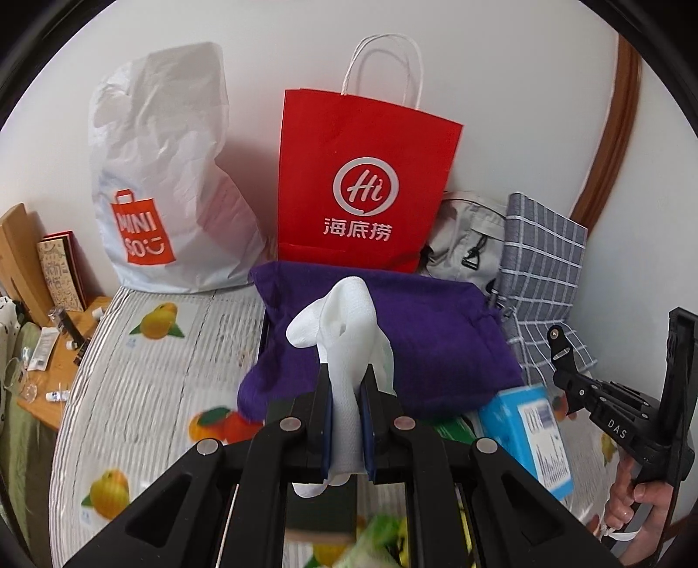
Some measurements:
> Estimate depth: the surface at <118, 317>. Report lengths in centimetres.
29.0
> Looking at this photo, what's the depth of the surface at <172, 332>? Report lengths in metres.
0.299
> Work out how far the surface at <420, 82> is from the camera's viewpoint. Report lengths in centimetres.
31.1
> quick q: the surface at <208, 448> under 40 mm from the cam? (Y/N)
N
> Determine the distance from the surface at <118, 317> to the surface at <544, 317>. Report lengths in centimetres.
73.8
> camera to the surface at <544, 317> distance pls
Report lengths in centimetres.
42.2
